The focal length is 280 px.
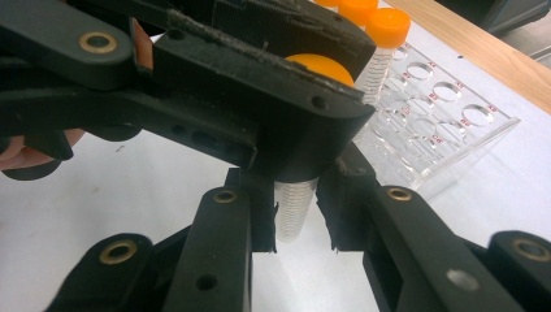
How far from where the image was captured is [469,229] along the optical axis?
203 mm

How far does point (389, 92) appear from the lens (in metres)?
0.183

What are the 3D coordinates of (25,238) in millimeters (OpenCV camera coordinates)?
(-175, 58, 197)

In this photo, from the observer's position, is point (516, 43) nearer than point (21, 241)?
No

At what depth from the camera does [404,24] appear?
13.6 cm

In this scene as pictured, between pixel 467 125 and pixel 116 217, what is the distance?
24.2 centimetres

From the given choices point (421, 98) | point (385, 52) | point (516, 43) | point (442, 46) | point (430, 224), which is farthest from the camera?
point (516, 43)

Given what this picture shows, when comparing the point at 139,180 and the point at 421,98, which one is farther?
the point at 139,180

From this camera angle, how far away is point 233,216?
0.066 metres

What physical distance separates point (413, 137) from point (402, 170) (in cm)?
2.2

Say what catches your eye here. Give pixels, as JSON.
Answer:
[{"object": "clear tube", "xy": [294, 211]}]

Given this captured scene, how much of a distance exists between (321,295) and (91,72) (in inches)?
6.83

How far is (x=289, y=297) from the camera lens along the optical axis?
0.585ft

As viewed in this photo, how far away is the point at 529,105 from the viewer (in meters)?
0.271

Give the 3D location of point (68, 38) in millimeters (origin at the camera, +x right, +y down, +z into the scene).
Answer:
(-46, -26, 62)

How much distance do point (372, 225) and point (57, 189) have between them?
0.242m

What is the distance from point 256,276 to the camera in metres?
0.185

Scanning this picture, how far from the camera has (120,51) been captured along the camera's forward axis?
65 mm
